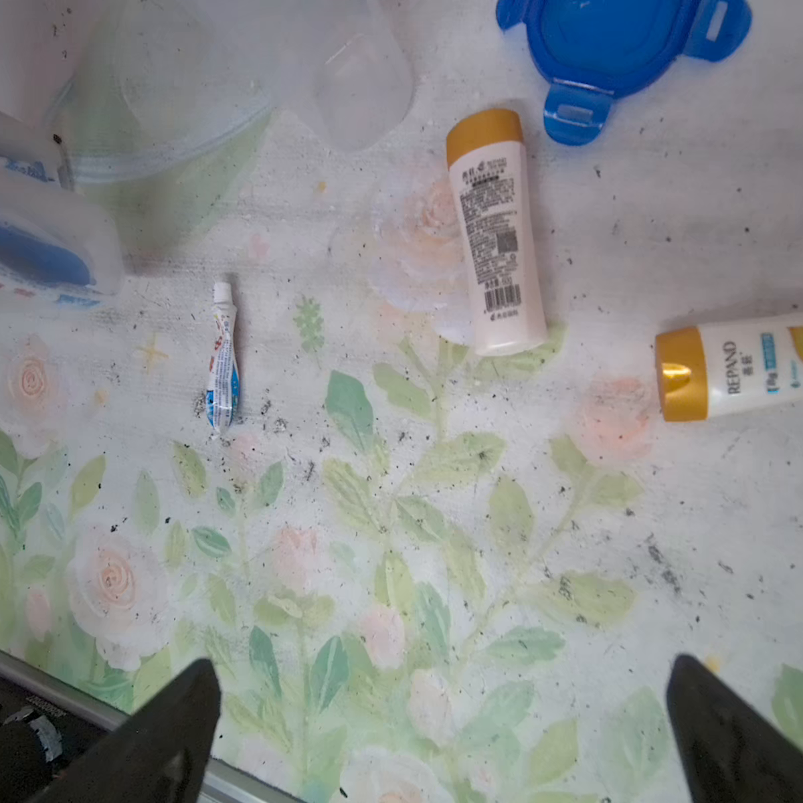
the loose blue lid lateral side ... right
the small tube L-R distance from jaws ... left by 15.0 cm
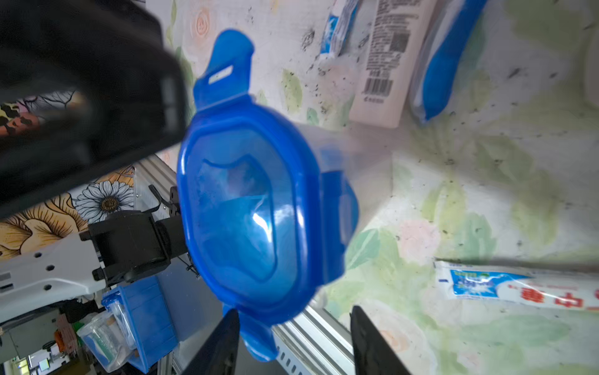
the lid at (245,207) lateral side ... left
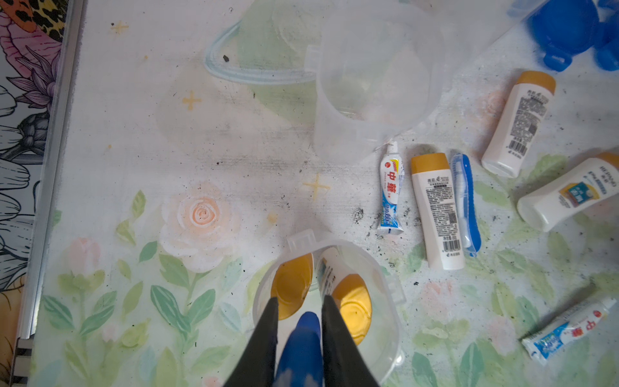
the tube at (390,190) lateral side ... right
